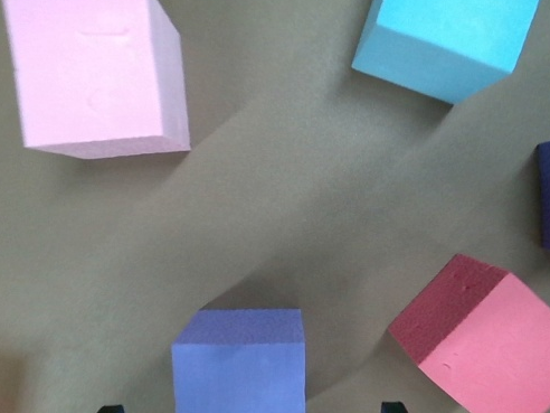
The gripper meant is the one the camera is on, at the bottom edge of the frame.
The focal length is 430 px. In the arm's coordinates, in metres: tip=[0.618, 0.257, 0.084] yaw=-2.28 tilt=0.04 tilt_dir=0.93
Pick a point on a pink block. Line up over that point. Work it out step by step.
Pink block: at (96, 55)
Spot straight below the gripper: (259, 378)
Error right in the picture ≈ -0.065 m
Error up in the picture ≈ 0.140 m
Picture right, in the arm's axes = (cos(yaw), sin(yaw)) = (cos(-2.28), sin(-2.28)) = (-0.651, -0.759)
Picture up, in the arm's axes = (-sin(yaw), cos(yaw)) = (0.759, -0.651)
Move = error right × picture right + error up × picture up = -0.065 × (-0.651, -0.759) + 0.140 × (0.759, -0.651) = (0.149, -0.042) m
New position = tip + move = (0.618, 0.257) + (0.149, -0.042) = (0.767, 0.215) m
Length of the move = √(0.149² + (-0.042)²) = 0.155 m
Already lined up (within 0.02 m)? 0.155 ≥ 0.02, so no
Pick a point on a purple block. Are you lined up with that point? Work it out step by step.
Purple block: at (238, 358)
Spot straight below the gripper: (259, 378)
Error right in the picture ≈ -0.009 m
Error up in the picture ≈ 0.009 m
Picture right, in the arm's axes = (cos(yaw), sin(yaw)) = (cos(-2.28), sin(-2.28)) = (-0.651, -0.759)
Picture up, in the arm's axes = (-sin(yaw), cos(yaw)) = (0.759, -0.651)
Move = error right × picture right + error up × picture up = -0.009 × (-0.651, -0.759) + 0.009 × (0.759, -0.651) = (0.013, 0.001) m
New position = tip + move = (0.618, 0.257) + (0.013, 0.001) = (0.631, 0.258) m
Length of the move = √(0.013² + 0.001²) = 0.013 m
Lined up (within 0.02 m)? 0.013 < 0.02, so yes
